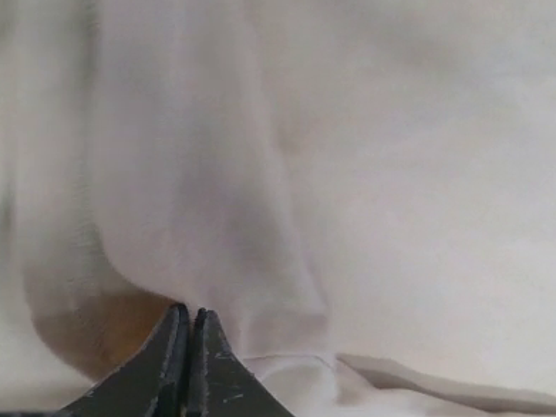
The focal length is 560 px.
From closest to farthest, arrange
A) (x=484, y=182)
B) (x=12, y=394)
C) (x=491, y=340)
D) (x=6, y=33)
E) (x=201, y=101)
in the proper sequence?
(x=6, y=33) < (x=201, y=101) < (x=12, y=394) < (x=484, y=182) < (x=491, y=340)

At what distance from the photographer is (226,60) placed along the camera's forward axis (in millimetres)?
156

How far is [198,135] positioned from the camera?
16.2 cm

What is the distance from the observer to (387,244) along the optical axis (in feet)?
0.686

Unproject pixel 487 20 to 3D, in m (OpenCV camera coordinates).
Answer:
(0.063, -0.057, 0.181)

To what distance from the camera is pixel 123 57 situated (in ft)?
0.472

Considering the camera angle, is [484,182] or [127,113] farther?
[484,182]

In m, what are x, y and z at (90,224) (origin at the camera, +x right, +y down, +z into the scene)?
(-0.056, 0.005, 0.161)

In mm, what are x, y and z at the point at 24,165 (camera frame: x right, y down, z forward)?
(-69, -12, 147)

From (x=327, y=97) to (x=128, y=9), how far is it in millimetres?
64

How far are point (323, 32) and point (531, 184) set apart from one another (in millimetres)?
109

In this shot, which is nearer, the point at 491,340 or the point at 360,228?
the point at 360,228

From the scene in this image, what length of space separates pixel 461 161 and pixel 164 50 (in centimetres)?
11.2

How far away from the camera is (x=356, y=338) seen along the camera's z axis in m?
0.227

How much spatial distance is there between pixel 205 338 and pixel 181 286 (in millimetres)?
68

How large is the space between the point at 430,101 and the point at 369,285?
71 mm

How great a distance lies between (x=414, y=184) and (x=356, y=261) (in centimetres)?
3.4

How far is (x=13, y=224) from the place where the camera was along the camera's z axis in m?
0.153

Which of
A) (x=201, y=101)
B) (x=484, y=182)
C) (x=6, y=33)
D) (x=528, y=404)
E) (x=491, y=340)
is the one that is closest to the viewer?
(x=6, y=33)

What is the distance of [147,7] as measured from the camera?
0.141 meters

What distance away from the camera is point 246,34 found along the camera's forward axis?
0.508 feet

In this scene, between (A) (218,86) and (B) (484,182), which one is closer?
(A) (218,86)

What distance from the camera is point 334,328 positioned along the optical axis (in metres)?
0.220
